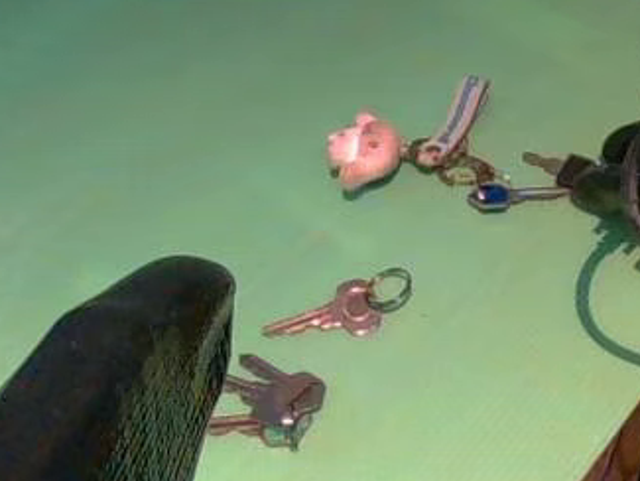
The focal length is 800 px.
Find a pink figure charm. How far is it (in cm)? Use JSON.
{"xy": [365, 150], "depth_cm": 39.5}
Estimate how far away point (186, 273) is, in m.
0.090
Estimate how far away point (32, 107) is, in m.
0.460
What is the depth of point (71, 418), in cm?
6.3
